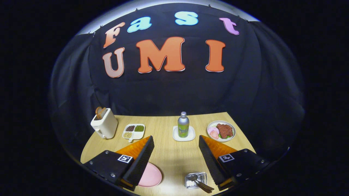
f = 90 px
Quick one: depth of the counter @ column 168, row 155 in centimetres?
37.0 centimetres.
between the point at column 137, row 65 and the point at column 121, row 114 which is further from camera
The point at column 121, row 114.
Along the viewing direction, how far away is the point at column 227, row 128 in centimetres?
46.9 centimetres.
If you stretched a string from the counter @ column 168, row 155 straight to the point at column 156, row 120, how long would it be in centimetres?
33.3 centimetres.
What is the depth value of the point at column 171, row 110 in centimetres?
78.2 centimetres.
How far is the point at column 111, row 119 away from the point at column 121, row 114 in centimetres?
38.9 centimetres.
